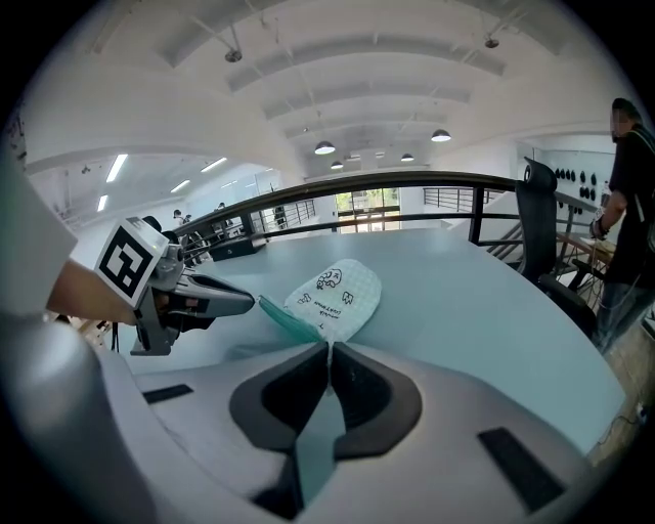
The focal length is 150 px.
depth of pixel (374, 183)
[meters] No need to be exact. 0.7 m.
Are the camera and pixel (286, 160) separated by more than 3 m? Yes.
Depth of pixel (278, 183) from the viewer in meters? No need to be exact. 5.2 m.
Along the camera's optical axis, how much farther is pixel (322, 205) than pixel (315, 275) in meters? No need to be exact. 6.9 m.
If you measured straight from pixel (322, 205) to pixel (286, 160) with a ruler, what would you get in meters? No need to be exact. 2.8 m.
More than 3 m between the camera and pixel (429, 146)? Yes.
